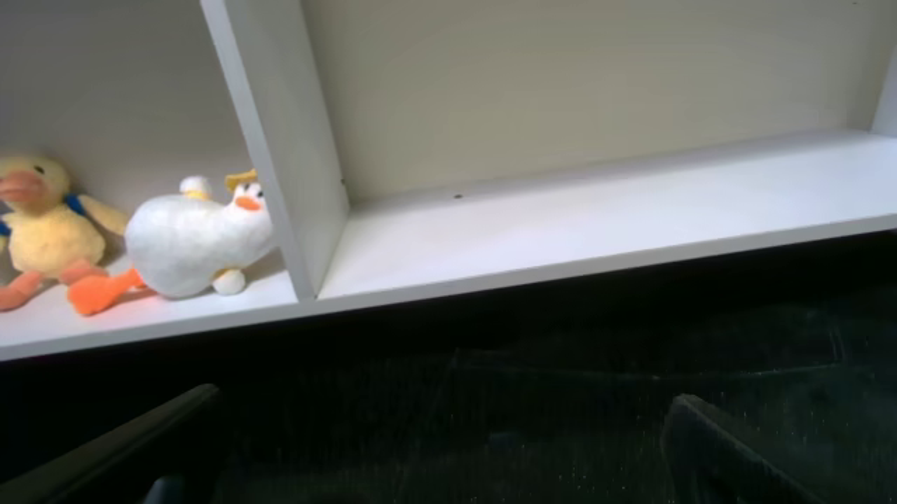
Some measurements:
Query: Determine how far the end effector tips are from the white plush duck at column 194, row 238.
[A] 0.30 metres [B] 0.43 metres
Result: A
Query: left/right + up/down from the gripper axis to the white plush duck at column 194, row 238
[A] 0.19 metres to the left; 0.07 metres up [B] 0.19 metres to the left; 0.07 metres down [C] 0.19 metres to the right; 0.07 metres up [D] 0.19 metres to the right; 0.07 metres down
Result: B
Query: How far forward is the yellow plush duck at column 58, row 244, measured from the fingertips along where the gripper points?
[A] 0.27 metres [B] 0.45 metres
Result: A
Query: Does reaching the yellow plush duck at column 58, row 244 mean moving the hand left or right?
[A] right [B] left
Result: B
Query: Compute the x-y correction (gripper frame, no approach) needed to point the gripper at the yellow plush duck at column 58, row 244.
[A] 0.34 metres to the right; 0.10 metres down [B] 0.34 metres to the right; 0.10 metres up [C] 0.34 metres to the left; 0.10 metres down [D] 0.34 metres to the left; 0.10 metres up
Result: C
